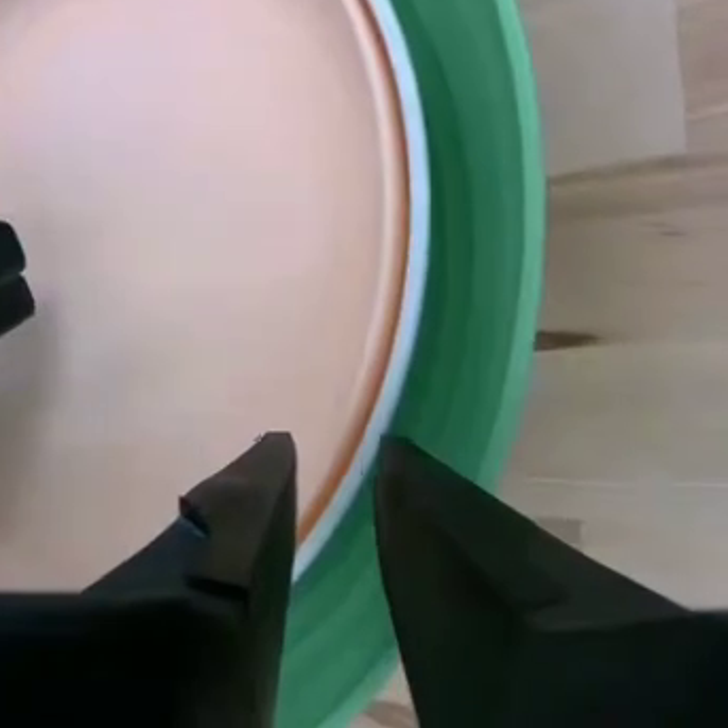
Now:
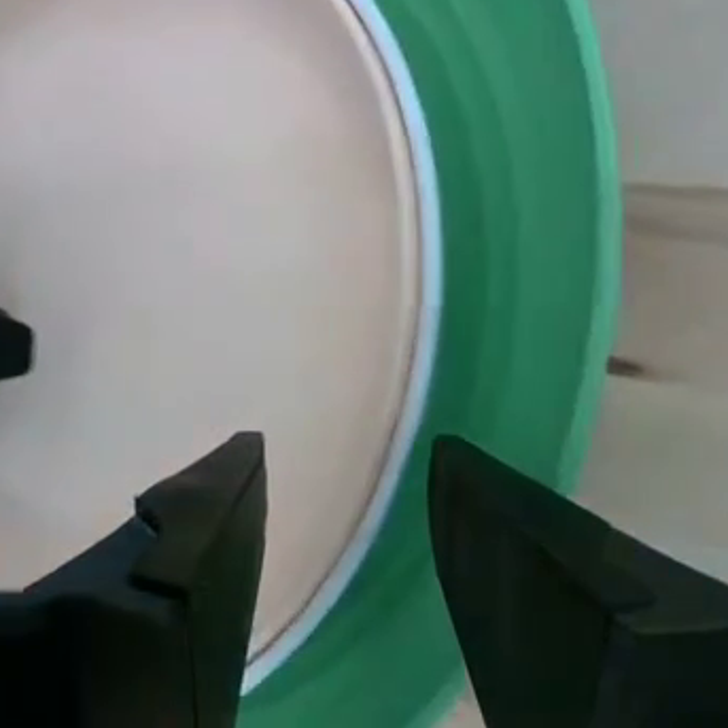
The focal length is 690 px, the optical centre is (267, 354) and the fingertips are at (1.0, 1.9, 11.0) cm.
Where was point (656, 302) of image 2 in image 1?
[588, 277]
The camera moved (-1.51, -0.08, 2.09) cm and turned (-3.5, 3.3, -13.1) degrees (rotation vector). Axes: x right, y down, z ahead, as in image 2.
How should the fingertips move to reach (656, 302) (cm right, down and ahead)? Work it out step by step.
Same point in image 1: (588, 277)
Lens distortion: small
Corrected for the turn = (588, 277) rotated by (3.5, -3.3, 13.1) degrees = (556, 306)
Shift in x = 556 - 656 = -100 px
Pixels from centre = 556 - 267 = 289 px
Depth = (focal length × move right - pixels from centre × move ahead) / shift = (690 × (-1.51) - 289 × 2.09) / (-100) = (-1041.9 - 604.01) / (-100) = -1645.91 / (-100) = 16.5 cm
Right of the camera ≈ 9.5 cm
Down from the camera ≈ -1.3 cm
Offset = (right, down, depth) - fingertips = (9.5, -1.3, 16.5) - (1.0, 1.9, 11.0) = (8.5, -3.2, 5.5) cm
Is that point where the fingertips would close? no
